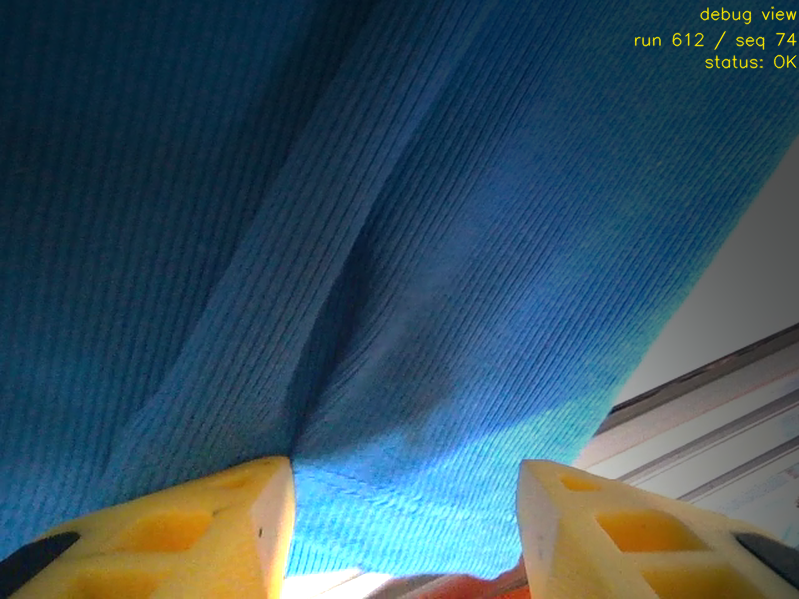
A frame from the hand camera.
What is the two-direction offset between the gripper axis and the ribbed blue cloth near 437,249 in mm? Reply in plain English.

You'd go 6 mm right and 42 mm up.

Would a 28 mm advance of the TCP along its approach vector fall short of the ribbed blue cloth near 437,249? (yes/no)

no

